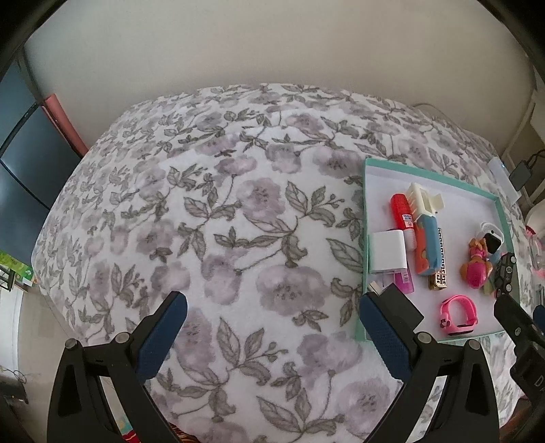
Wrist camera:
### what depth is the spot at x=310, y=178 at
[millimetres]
The camera is 284 millimetres from the spot at x=310, y=178.

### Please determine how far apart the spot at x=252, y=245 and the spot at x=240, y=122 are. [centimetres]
26.7 centimetres

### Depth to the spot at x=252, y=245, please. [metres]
Maybe 0.248 metres.

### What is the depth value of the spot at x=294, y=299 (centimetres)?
21.5 centimetres.

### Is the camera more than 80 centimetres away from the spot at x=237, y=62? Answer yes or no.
No.

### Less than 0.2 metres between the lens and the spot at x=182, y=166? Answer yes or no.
No.

